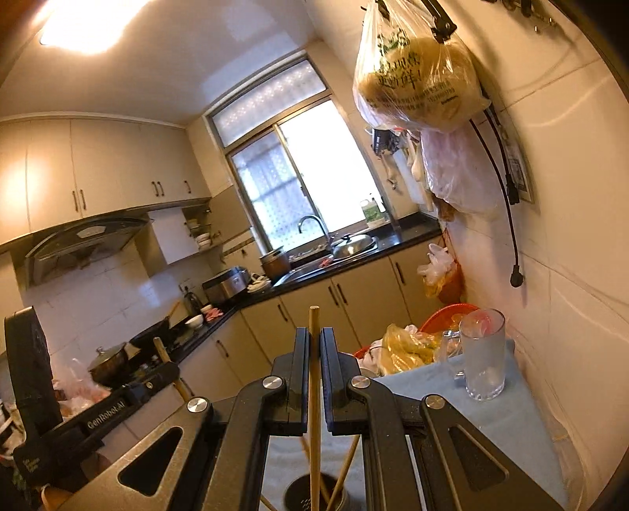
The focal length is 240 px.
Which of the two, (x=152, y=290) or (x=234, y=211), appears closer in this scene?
(x=152, y=290)

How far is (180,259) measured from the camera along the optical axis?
1605 mm

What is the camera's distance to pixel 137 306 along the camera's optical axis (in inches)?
55.18

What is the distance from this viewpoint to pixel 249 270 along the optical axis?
2143mm

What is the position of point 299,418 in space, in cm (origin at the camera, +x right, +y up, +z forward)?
(-0.4, -4.7, 6.7)

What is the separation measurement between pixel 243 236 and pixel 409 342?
1.72m

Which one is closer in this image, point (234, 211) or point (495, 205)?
point (495, 205)

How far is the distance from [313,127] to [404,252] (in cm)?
130.1

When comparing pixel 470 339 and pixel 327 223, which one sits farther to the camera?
pixel 327 223

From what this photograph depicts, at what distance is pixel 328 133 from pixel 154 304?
1927 mm

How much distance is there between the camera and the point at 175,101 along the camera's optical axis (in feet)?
4.67

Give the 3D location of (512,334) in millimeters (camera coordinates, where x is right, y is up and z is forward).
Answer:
(617, -193, 528)

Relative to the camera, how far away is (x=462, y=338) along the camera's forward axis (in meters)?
0.31

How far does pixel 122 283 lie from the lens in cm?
132.5

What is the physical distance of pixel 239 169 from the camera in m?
2.06

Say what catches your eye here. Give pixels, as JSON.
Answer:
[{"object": "glass mug", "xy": [482, 354]}]

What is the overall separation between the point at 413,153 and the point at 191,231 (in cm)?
178.8

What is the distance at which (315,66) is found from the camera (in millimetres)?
1512
